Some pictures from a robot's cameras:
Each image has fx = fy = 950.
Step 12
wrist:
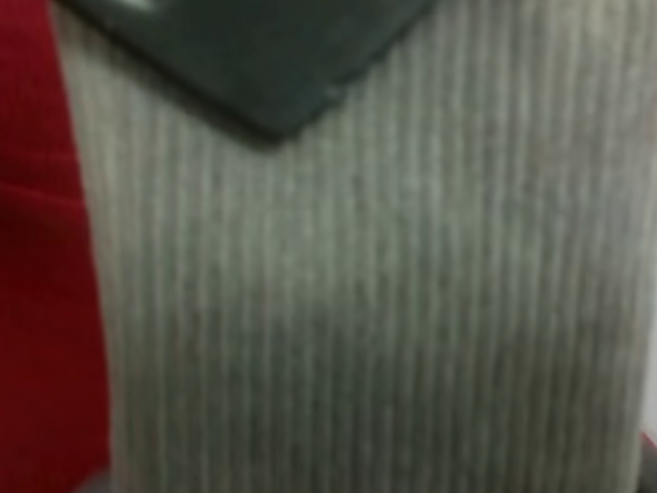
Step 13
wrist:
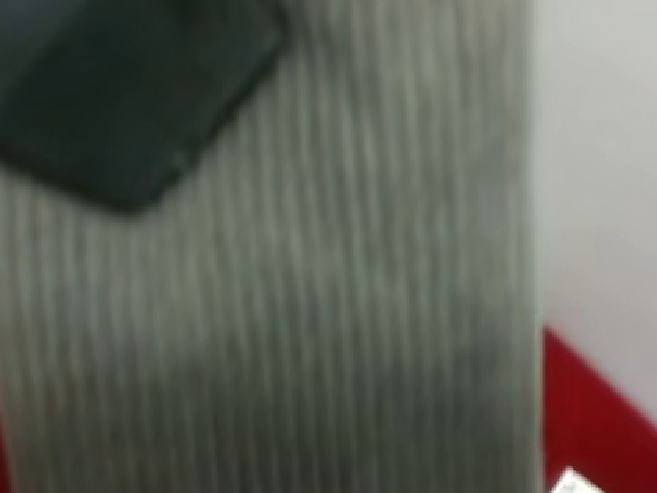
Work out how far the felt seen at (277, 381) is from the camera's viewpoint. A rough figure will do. About 3in.
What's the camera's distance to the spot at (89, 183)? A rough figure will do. About 3in.
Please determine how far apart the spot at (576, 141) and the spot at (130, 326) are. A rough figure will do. About 16in.
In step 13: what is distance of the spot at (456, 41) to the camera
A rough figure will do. About 3in.
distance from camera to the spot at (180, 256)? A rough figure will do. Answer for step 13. About 3in.
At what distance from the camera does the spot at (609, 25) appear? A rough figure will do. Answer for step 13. About 18in.
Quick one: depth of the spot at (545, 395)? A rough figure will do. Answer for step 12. About 4in.
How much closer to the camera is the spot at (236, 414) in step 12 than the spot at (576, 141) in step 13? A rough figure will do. 15in.
